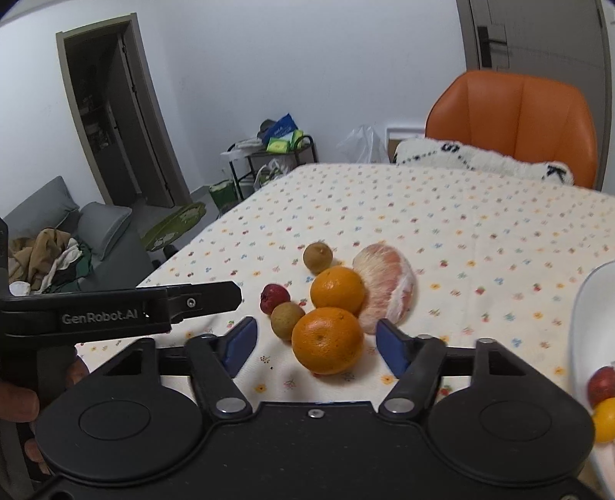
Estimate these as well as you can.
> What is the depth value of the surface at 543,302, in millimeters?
170 mm from the camera.
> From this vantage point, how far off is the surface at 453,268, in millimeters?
I'd say 225 mm.
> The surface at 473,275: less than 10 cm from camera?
no
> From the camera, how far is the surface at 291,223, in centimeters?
34.2 cm, roughly.
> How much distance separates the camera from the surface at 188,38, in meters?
It's about 1.668 m away.
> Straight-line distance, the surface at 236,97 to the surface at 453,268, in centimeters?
Looks like 215.6 cm.
